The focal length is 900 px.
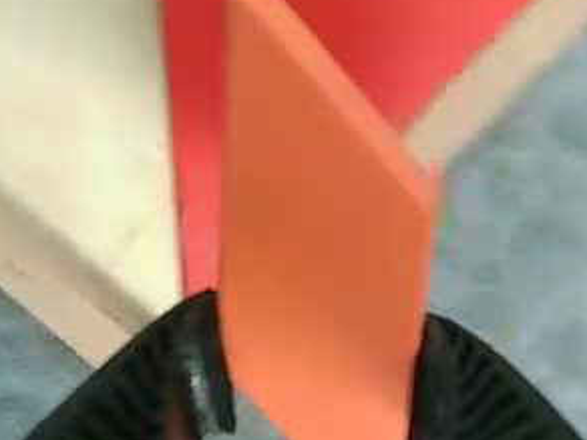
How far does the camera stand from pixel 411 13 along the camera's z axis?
14.9 cm

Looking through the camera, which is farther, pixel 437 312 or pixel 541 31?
pixel 437 312

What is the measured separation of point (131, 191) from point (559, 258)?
8.0cm

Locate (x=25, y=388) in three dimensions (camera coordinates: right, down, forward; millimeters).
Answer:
(-51, 32, 179)

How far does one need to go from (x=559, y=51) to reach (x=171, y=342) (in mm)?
90

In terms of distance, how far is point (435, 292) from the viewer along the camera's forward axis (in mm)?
171

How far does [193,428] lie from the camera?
112 millimetres

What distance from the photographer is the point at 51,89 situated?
16.2cm

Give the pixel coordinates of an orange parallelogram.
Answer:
(318,286)

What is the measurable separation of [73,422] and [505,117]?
0.319ft

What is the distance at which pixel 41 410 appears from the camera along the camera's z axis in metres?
0.180

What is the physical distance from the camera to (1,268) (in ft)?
0.537

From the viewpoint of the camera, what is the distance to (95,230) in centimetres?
16.8

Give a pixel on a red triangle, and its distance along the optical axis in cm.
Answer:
[374, 23], 14.9 cm

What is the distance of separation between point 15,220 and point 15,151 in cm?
1.2

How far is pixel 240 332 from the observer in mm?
123

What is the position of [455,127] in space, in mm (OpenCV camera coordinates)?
(28, -16, 155)
